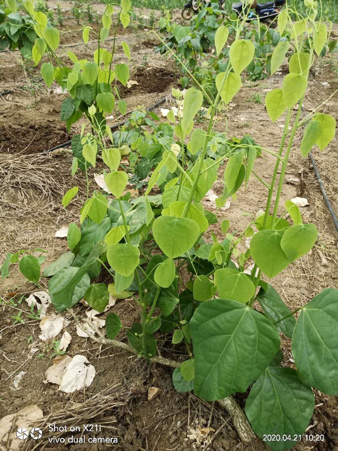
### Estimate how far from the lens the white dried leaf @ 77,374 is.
79.6 centimeters

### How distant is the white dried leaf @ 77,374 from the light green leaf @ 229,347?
33.4 centimeters

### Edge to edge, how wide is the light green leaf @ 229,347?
14.4 centimeters

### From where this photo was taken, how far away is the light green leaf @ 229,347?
61.1 centimeters

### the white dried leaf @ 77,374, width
7.3 centimeters

